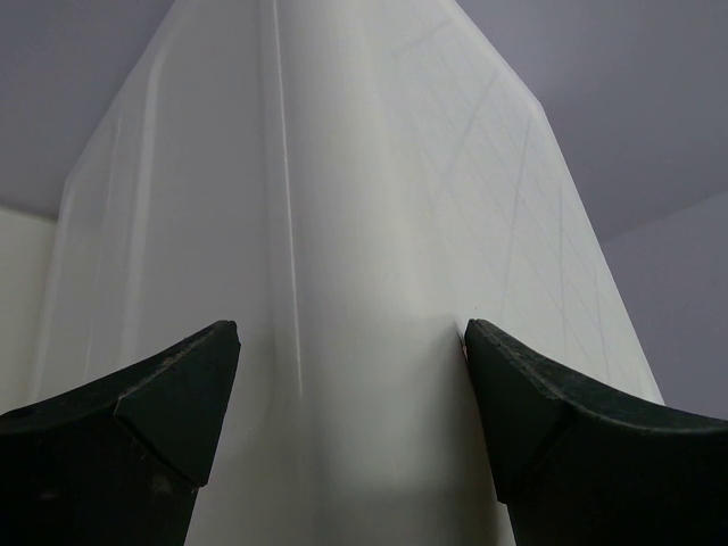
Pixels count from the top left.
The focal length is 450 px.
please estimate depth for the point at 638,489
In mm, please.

58

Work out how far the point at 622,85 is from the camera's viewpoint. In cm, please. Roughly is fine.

47

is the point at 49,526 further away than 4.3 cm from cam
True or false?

True.

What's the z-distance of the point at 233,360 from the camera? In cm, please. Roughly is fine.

15

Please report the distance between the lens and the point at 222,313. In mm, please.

178

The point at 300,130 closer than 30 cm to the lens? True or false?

True.

